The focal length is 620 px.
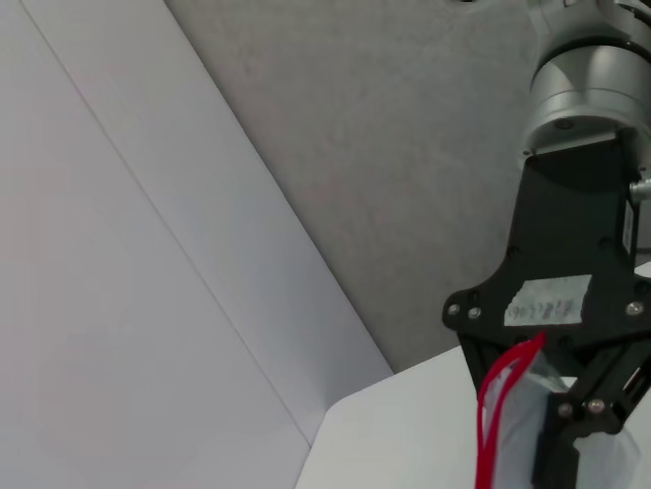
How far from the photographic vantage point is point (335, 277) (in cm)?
102.5

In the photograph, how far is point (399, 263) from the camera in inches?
38.86

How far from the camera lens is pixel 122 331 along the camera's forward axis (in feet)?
1.82

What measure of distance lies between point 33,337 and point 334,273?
0.60 m

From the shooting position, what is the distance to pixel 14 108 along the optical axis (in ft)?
1.85

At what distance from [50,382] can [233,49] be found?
0.63m

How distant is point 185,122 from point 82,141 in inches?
8.20

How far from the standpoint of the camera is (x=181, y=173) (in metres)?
0.75

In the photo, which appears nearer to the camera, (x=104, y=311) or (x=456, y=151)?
(x=104, y=311)

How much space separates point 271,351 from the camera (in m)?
0.76

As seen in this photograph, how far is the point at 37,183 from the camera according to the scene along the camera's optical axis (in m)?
0.55

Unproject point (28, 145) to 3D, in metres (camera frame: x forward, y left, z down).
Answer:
(0.559, 0.258, -0.091)

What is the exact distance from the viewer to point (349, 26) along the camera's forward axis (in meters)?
0.90

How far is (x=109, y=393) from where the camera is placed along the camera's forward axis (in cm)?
51.3

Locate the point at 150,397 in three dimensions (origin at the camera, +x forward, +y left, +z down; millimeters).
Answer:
(552, 149, 133)

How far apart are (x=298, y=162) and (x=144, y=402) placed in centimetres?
51.9

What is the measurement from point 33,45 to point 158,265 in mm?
250

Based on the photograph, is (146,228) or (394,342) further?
(394,342)

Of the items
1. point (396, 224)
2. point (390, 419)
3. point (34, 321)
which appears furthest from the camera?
point (396, 224)

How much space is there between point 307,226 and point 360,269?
0.363 feet

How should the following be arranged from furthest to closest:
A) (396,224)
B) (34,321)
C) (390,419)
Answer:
(396,224)
(390,419)
(34,321)

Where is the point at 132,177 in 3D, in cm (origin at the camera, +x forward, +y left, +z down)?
(66.8, 20.0, -7.5)
